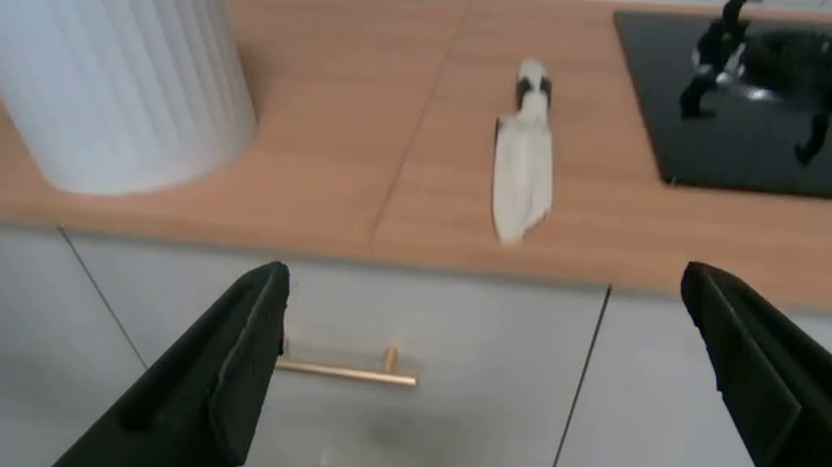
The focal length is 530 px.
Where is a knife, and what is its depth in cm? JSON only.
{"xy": [524, 151], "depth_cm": 38.0}
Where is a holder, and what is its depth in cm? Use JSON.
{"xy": [108, 81], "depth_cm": 31.0}
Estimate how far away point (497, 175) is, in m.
0.363
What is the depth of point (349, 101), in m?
0.458
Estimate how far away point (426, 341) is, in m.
0.430
